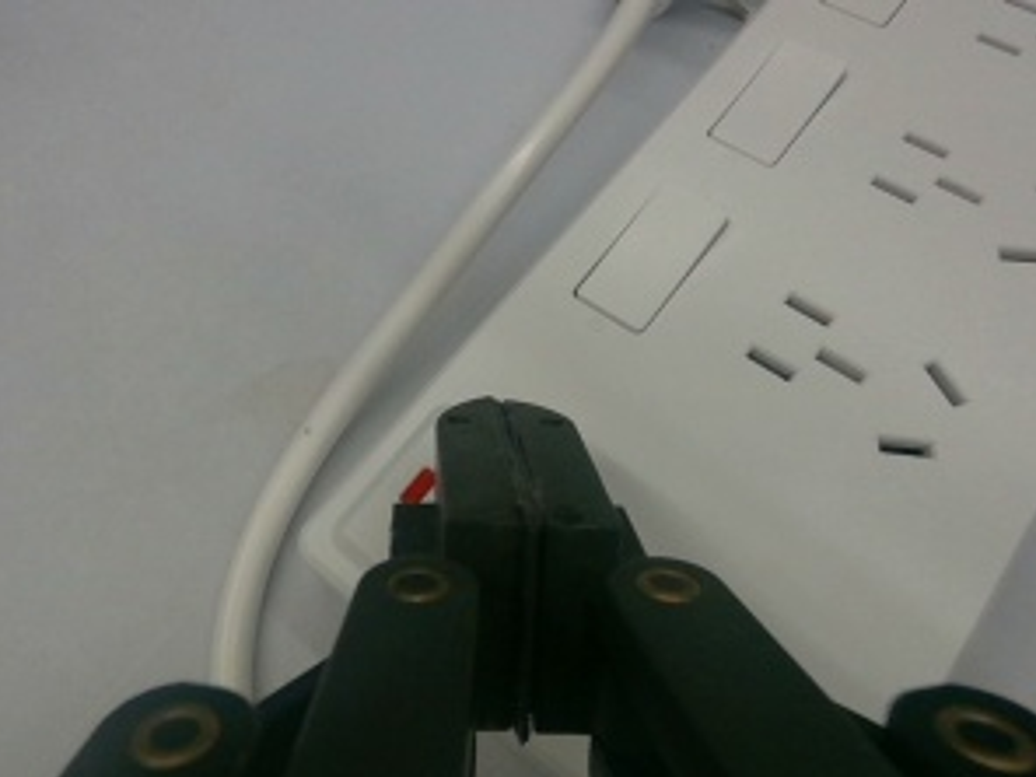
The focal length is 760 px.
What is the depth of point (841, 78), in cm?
14.5
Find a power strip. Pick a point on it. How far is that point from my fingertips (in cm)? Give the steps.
Where the fingertips would meet: pixel (492, 463), depth ≈ 11.2 cm
Power strip: pixel (824, 320), depth ≈ 12.5 cm
Ahead = object depth - fingertip depth = 12.5 - 11.2 = 1.3 cm
Right of the fingertips ≈ 5.5 cm
Down from the fingertips ≈ -2.3 cm
Total distance = √(ahead² + right² + down²) = √(1.3² + 5.5² + (-2.3)²) = 6.1 cm
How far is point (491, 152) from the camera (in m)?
0.176
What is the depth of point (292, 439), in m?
0.150
